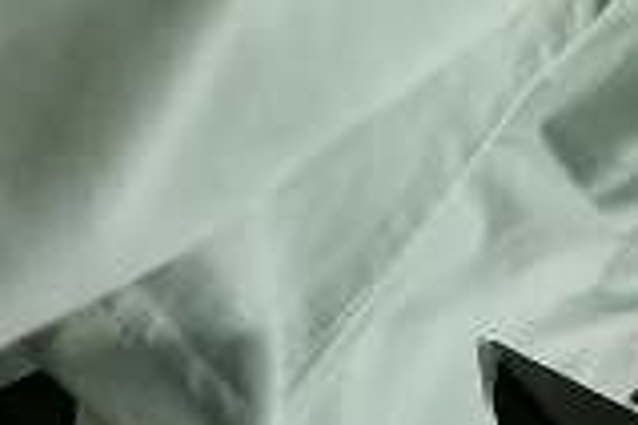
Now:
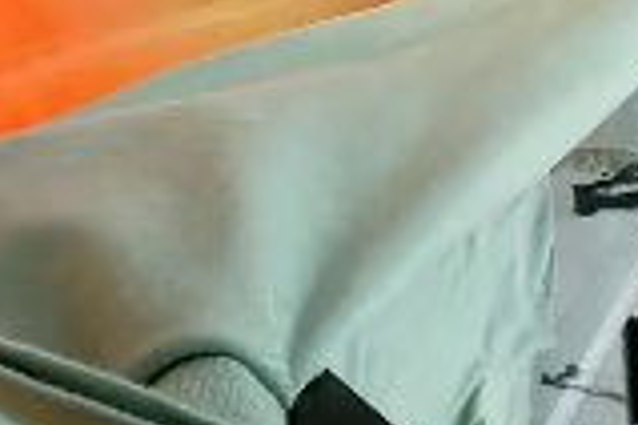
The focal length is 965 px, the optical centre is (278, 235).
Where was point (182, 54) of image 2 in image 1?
out of view
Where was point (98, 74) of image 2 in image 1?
out of view
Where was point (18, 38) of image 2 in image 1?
out of view
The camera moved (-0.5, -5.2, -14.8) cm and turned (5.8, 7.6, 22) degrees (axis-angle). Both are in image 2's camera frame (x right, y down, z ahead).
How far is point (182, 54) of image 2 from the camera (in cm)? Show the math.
In image 1: out of view, so can't triangulate
Depth: about 33.0 cm
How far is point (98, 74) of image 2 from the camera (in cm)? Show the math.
In image 1: out of view, so can't triangulate
Depth: about 29.5 cm
